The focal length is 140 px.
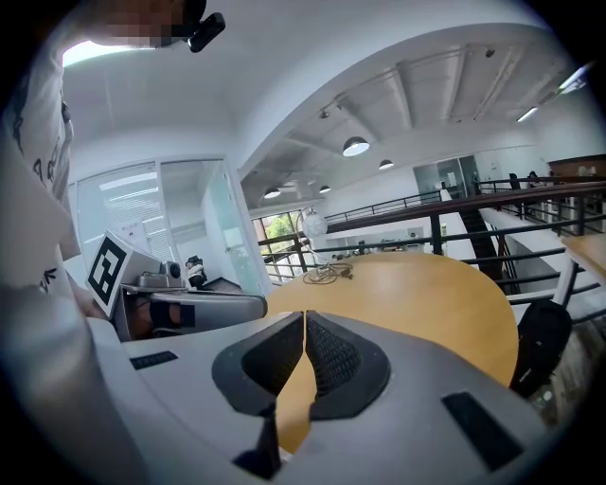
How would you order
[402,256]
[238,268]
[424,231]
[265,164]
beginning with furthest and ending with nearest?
[424,231] > [265,164] > [238,268] > [402,256]

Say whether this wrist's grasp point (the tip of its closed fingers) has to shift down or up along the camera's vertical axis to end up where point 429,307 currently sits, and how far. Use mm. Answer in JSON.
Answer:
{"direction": "down", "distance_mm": 152}

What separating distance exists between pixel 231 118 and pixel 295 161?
3.112 metres

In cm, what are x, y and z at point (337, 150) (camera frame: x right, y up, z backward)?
(119.8, 329.8, -463.1)

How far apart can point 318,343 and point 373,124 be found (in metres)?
5.711

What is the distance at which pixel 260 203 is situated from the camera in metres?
4.749

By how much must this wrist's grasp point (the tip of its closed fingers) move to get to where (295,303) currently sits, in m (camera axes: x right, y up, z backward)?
(-0.032, -0.231, -0.508)

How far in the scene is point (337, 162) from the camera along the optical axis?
549.2cm

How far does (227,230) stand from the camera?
232.2 centimetres

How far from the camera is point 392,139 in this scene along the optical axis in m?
4.464

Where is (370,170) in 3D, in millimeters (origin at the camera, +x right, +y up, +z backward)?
(2767, 2926, -5339)

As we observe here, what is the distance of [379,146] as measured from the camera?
490.7cm

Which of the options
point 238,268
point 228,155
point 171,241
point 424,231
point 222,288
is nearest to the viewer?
point 171,241

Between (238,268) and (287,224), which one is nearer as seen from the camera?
(238,268)

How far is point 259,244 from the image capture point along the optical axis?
2.201 meters

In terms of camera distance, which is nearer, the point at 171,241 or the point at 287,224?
the point at 171,241

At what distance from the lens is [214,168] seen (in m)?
2.018

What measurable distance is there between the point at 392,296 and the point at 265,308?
509mm

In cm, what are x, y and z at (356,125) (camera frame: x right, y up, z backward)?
(156.5, 348.0, -349.1)

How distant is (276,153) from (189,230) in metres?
3.327

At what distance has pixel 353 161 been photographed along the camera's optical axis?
18.048ft

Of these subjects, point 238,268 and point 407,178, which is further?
point 407,178

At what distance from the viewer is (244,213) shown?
1.953 meters

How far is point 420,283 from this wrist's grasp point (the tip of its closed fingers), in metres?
0.587

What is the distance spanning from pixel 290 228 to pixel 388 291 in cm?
542.4

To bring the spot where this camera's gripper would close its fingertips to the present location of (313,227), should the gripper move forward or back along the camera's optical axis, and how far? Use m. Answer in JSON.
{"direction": "forward", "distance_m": 0.587}

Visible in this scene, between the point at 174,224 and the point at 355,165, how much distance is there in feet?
22.105
